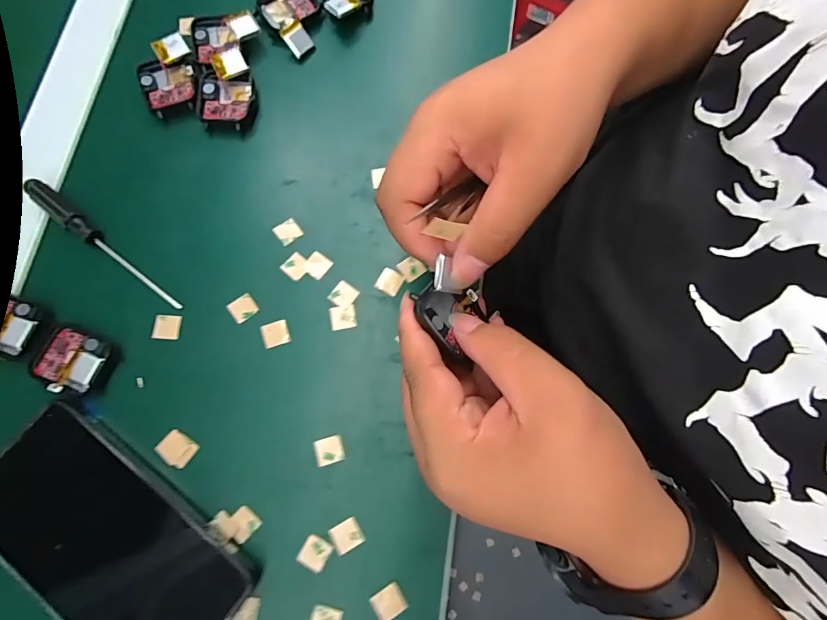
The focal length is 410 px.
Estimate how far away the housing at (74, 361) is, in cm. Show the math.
Edges: (41, 349), (105, 384)
Actual span ~ 4.4 cm
Span in pixels = sqrt((105 - 41)**2 + (384 - 349)**2) = 73 px
Distance from the camera = focal length * actual span / span in pixels = 410 * 4.4 / 73 = 24.7 cm
